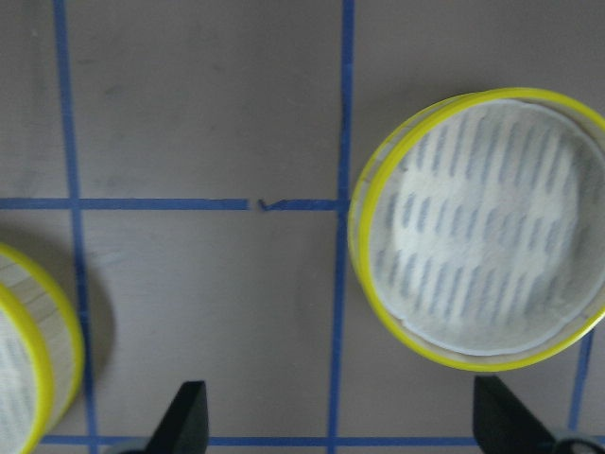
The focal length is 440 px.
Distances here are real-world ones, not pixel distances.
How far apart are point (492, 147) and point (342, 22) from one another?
16.0 cm

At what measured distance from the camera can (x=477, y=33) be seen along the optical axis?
36.4 centimetres

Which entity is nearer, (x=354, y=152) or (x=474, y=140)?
(x=474, y=140)

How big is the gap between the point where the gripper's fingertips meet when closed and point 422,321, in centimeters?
24.1

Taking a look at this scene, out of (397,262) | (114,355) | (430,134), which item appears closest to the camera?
(430,134)

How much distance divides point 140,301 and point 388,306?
227 mm

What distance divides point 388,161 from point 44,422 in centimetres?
35.4

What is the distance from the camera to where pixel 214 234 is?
395 millimetres

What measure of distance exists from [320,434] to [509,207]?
0.282 metres

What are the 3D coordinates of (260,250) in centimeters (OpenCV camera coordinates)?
(-4.4, 2.4, 39.8)

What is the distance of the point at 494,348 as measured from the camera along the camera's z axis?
37.9cm

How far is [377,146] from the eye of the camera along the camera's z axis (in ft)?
1.252

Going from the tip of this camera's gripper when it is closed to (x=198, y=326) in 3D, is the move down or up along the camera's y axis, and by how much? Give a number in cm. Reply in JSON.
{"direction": "down", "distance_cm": 3.7}

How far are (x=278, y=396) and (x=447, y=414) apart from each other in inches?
6.63

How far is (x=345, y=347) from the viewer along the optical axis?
0.417 metres

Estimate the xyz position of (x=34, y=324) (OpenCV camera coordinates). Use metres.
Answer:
(-0.222, 0.082, 0.353)

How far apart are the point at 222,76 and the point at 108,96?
99mm

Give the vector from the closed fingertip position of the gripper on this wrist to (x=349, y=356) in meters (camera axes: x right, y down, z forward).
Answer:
(0.029, 0.067, 0.260)

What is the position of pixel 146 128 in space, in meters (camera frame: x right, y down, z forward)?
(-0.140, -0.083, 0.376)

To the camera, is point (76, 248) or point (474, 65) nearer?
point (474, 65)

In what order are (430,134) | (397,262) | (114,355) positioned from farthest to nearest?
(114,355)
(397,262)
(430,134)

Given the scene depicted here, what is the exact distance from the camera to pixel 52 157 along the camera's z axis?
1.248ft

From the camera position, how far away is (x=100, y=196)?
1.270 ft

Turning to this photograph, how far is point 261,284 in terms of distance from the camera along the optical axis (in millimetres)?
404

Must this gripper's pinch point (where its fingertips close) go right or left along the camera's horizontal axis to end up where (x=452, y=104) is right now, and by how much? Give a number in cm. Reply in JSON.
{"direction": "right", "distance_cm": 9.5}

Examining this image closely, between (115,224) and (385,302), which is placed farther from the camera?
(115,224)

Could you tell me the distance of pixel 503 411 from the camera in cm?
12.3
